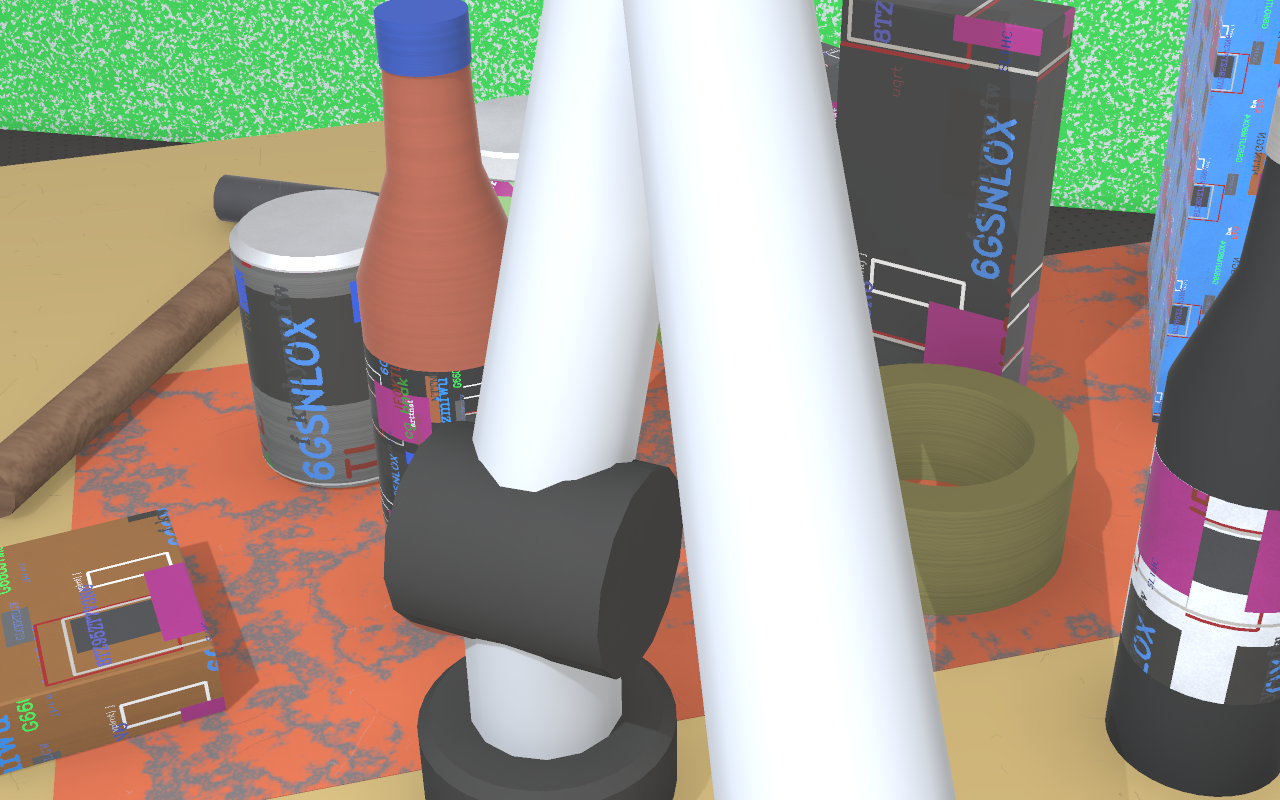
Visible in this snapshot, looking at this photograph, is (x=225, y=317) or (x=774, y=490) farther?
(x=225, y=317)

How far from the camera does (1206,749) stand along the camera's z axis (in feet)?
1.71

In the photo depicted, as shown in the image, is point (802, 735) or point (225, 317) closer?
point (802, 735)

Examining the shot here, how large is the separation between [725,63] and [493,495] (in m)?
0.15

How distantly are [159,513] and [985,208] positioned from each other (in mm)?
354

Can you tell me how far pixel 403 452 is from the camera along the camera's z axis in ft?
1.87

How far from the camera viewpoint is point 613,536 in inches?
17.64

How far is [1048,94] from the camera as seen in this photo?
64.5cm

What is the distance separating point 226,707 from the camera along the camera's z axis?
0.57m

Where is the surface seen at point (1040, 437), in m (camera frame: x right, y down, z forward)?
(0.157, 0.015, 0.631)

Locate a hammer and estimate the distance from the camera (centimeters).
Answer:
(132, 357), 74.5 centimeters

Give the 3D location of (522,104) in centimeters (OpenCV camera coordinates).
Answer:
(-6.0, -15.0, 81.7)

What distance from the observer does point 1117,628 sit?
0.61 m

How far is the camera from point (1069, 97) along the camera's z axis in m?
3.01

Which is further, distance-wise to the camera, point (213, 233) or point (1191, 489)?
point (213, 233)

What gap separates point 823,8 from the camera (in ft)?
9.93

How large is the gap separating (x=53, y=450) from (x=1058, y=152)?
8.697ft

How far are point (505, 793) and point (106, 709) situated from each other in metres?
0.15
